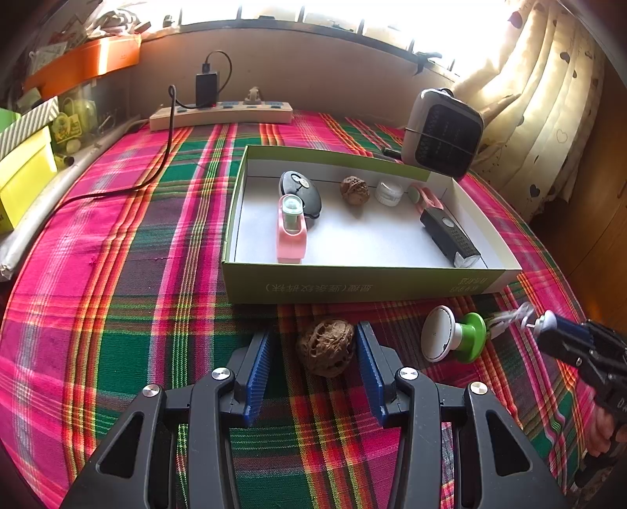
Who's farther from the camera here, the checked tabletop at 118,274 or the jar at 389,192?
the jar

which of the walnut at 326,347 and pixel 123,277 does the camera see from farther away
pixel 123,277

What's the front-to-back distance from pixel 429,394 to pixel 375,340, relative to the camera? A rough figure will do.
36 millimeters

Could you tell me how far apart the jar at 389,192 and the walnut at 326,347 really are? A rough figure will do.
172 millimeters

Tell me if pixel 288,174 is farther away than pixel 365,297. Yes or no?
yes

what's the real distance the checked tabletop at 118,274 to pixel 429,394
A rough figure will do.
188 millimeters

Where along the depth axis is pixel 287,362, counting from the camera? A rough figure will do.
119 millimeters

Based on this photo, what's the distance between pixel 288,174 and pixel 123,277? A rough figure will do.
149 millimeters

